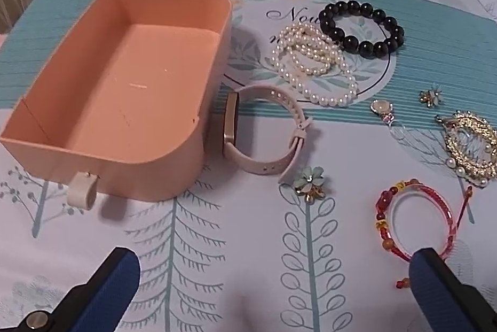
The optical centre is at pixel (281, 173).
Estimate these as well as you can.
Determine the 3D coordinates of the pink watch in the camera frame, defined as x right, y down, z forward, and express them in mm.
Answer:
(4, 10, 218)
